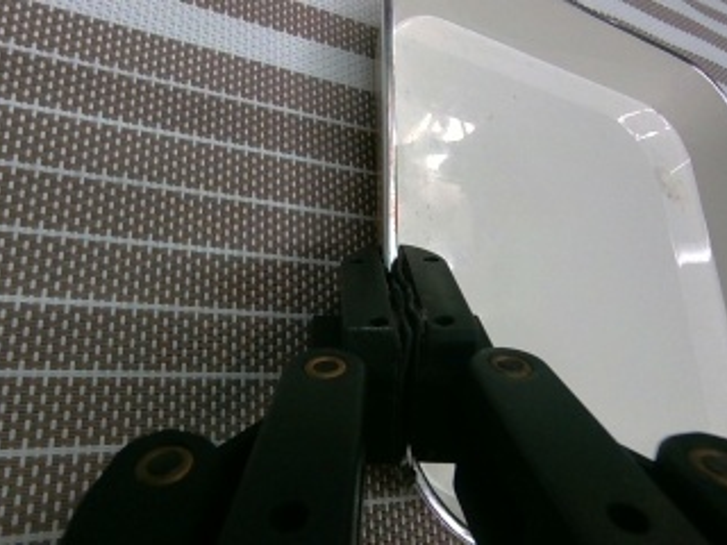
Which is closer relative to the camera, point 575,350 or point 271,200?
point 271,200

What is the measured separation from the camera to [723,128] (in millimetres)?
183

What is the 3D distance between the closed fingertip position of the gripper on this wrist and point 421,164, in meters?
0.043

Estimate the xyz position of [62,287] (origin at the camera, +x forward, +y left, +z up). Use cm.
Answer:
(8.6, 5.4, -0.3)

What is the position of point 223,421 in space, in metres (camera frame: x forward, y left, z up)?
(0.092, 0.027, -0.028)

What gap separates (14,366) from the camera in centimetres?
7.9

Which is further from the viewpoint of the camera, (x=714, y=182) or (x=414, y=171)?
(x=714, y=182)

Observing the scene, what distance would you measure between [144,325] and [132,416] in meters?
0.016

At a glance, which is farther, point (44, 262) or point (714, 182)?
point (714, 182)

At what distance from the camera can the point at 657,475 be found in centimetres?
5.8

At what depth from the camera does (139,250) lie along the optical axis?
0.307 feet

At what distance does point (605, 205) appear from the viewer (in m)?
0.165

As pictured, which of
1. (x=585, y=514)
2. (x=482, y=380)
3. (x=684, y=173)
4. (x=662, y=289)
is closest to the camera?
(x=585, y=514)

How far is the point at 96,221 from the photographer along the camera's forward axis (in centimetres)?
9.2

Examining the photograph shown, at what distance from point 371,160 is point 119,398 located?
0.080m

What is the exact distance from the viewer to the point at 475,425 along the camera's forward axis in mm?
70

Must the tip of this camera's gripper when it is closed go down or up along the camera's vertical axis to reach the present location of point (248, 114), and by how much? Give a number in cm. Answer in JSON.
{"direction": "up", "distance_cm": 4.4}

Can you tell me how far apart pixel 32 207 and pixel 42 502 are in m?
0.051

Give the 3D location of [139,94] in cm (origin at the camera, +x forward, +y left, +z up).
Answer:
(10.3, 4.8, 3.8)

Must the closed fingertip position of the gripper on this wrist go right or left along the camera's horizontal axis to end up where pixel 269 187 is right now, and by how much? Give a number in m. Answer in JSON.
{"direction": "left", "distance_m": 0.026}

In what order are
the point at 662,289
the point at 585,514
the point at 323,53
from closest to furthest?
1. the point at 585,514
2. the point at 323,53
3. the point at 662,289

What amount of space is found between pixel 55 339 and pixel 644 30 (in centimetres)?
24.3

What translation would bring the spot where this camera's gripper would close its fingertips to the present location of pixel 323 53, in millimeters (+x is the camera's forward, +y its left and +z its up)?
(15, 15, 65)

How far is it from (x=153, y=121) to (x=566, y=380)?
11.5cm

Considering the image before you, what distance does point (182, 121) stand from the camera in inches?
4.16

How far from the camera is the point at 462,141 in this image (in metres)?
0.143

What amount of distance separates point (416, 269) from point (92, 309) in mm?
60
